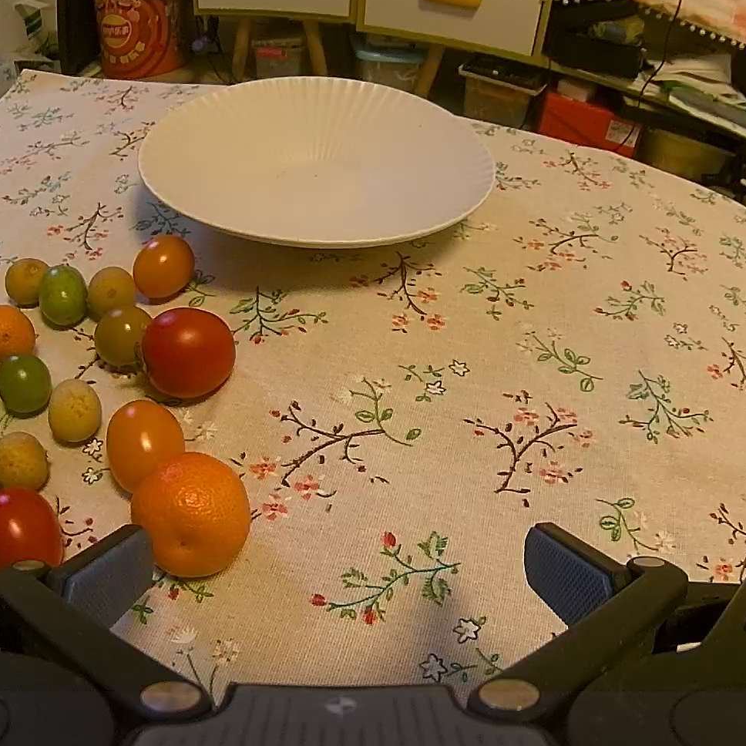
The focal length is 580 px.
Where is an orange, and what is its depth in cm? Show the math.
Position in the image: (190, 505)
Opposite edges: (166, 463), (223, 568)
Apparent size = √((223 − 166)² + (568 − 463)²) = 119 px
Real size ≈ 4.0 cm
Depth = focal length × real size / apparent size = 580 × 4.0 / 119 = 19.5 cm
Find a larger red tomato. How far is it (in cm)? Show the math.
Position in the image: (186, 346)
Opposite edges: (177, 307), (200, 396)
Apparent size = √((200 − 177)² + (396 − 307)²) = 92 px
Real size ≈ 3.9 cm
Depth = focal length × real size / apparent size = 580 × 3.9 / 92 = 24.6 cm
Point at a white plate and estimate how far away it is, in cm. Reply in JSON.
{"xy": [302, 161], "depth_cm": 36.2}
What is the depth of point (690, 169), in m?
1.052
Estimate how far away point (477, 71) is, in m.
1.054
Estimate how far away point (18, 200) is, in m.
0.344
